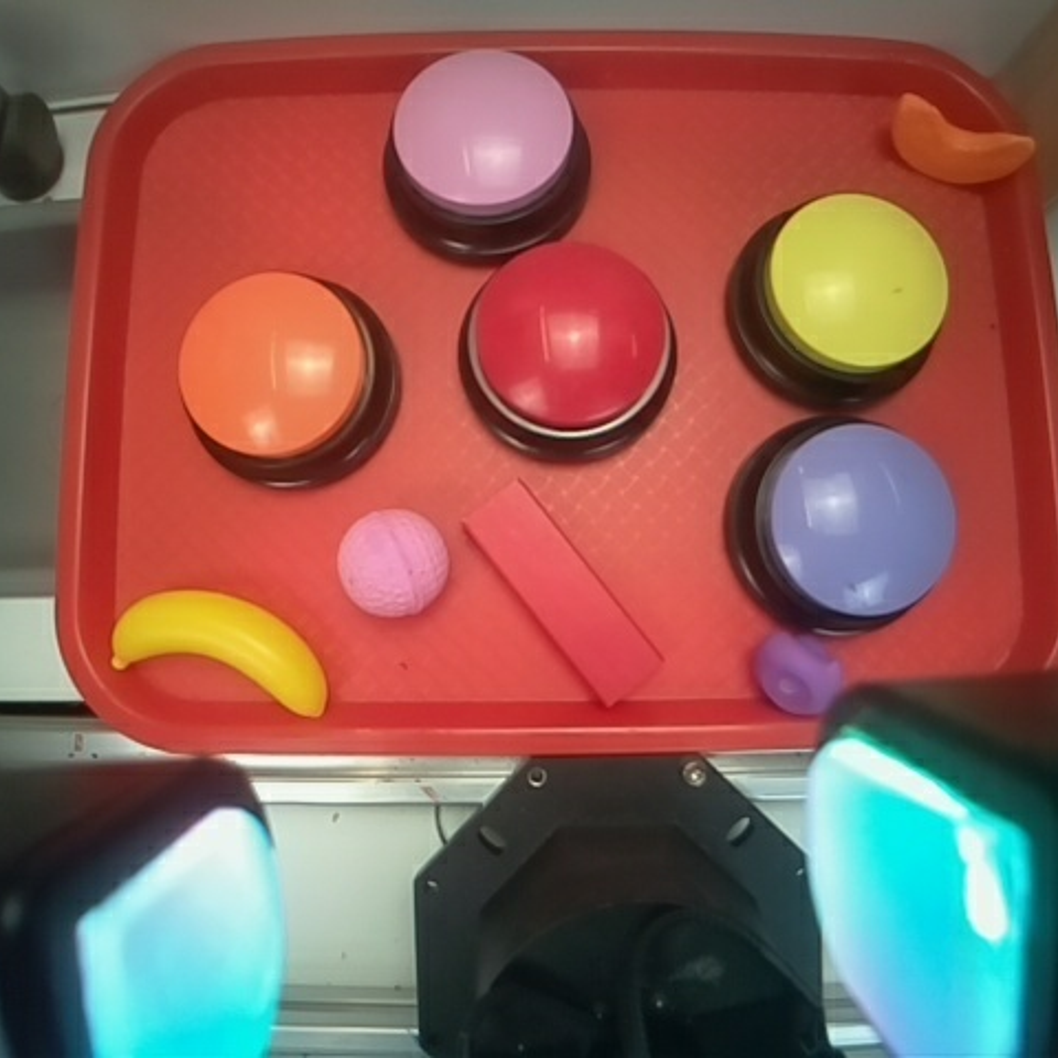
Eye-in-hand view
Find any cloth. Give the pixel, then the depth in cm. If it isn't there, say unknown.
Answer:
unknown
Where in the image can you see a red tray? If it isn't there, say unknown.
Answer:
(128, 265)
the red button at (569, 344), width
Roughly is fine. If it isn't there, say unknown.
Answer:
8 cm
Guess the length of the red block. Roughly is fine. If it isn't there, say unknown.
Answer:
9 cm
